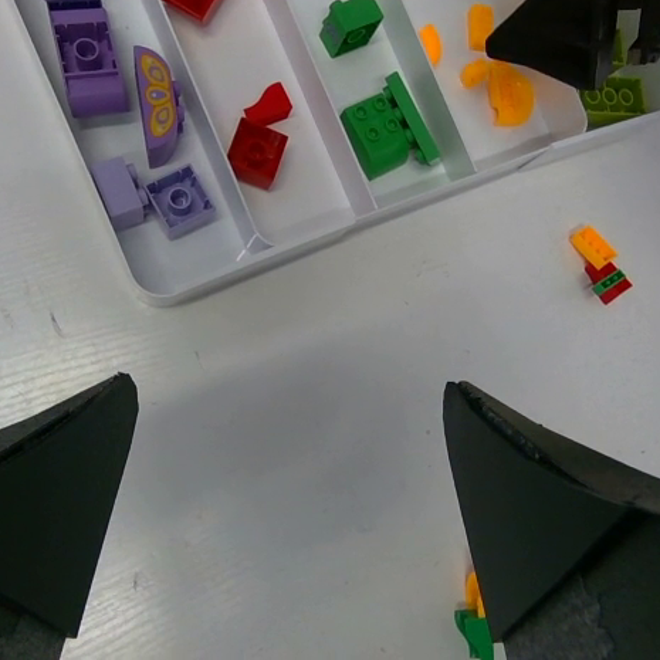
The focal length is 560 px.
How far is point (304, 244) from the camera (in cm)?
34.0
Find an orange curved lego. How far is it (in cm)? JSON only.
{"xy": [480, 17], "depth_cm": 42.0}
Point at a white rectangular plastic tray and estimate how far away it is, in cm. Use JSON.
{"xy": [260, 41], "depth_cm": 37.7}
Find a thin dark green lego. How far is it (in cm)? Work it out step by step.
Location: (351, 22)
Endpoints: (320, 38), (380, 8)
Apparent size = sqrt((380 - 320)^2 + (38 - 8)^2) = 67 px
Real size: about 4.4 cm
Distance from the camera = focal length * real size / apparent size = 560 * 4.4 / 67 = 36.8 cm
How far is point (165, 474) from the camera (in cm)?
33.4
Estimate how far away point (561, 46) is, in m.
0.309
